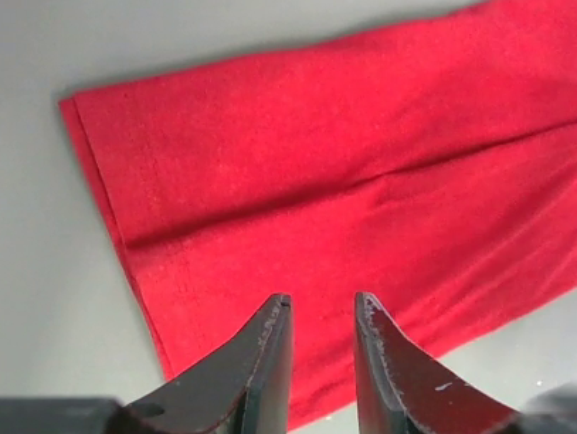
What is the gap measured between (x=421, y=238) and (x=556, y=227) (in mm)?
116

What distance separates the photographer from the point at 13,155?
244 millimetres

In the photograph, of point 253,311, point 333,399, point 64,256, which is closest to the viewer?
point 64,256

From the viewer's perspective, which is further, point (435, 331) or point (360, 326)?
point (435, 331)

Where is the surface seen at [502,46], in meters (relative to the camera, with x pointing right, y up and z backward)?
(0.124, 0.099, -0.317)

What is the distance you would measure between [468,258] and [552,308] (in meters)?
0.114

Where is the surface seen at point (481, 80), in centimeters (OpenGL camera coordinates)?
(11.2, 7.9, -31.8)

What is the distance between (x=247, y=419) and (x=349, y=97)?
24.0cm

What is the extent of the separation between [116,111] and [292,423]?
0.212 m

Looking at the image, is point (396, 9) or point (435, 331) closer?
point (396, 9)

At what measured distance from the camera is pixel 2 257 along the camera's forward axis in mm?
253

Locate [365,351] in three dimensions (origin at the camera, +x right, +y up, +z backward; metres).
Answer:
(0.014, -0.025, -0.103)

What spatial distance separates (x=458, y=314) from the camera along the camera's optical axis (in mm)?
364

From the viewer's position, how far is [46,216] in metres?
0.256

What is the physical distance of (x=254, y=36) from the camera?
0.885 ft

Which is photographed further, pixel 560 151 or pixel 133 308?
pixel 560 151

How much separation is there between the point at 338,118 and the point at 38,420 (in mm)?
271

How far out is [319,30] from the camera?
11.09 inches

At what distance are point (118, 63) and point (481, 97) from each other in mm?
201

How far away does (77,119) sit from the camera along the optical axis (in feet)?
0.808

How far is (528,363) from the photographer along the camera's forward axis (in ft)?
1.382

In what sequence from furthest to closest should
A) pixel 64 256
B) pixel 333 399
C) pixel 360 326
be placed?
1. pixel 333 399
2. pixel 64 256
3. pixel 360 326

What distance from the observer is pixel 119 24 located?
24.6 centimetres
